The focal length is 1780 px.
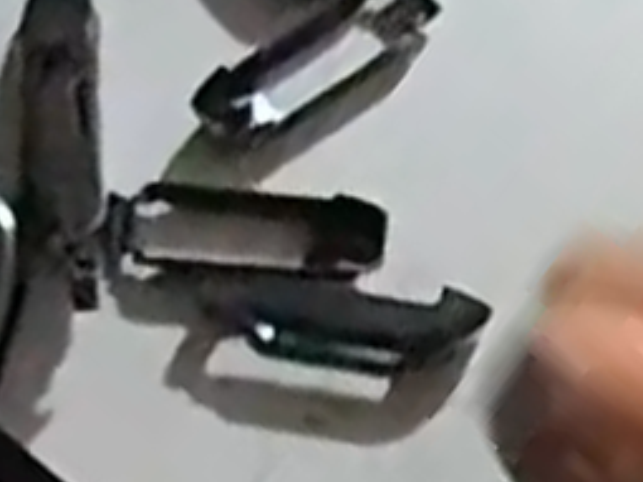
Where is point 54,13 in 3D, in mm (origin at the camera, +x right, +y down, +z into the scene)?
(-56, -47, 374)

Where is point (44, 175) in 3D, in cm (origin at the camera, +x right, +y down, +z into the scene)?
(-5.6, -1.3, 36.2)

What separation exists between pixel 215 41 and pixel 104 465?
0.091m

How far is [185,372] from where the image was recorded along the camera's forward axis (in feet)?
1.161

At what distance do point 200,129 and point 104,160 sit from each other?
0.80 inches

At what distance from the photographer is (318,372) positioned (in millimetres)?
353

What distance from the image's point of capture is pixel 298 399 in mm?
352

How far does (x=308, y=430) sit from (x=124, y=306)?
0.145ft

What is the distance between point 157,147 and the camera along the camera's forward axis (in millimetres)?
363

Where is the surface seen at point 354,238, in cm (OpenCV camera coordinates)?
(0.7, -0.1, 35.4)

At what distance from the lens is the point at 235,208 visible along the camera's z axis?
35.9 centimetres

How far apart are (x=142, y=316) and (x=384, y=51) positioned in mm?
76

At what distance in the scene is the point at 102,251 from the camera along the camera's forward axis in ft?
1.175

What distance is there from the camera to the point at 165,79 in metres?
0.369

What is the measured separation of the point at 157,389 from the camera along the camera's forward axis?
353mm

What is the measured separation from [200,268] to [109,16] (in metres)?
0.059

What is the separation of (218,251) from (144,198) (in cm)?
1.9

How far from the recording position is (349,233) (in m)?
0.354
